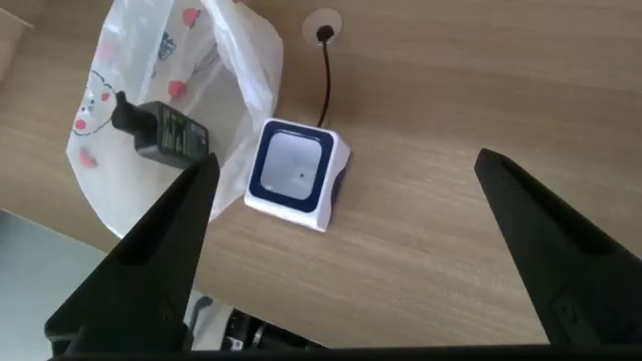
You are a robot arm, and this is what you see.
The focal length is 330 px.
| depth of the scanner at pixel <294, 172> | 14.2 inches |
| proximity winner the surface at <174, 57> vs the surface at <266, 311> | the surface at <266, 311> |
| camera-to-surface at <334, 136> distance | 13.9 inches |
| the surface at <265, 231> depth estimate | 16.4 inches |
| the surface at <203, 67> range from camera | 19.4 inches |
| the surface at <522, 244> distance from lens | 3.8 inches |
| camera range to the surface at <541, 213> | 3.4 inches |
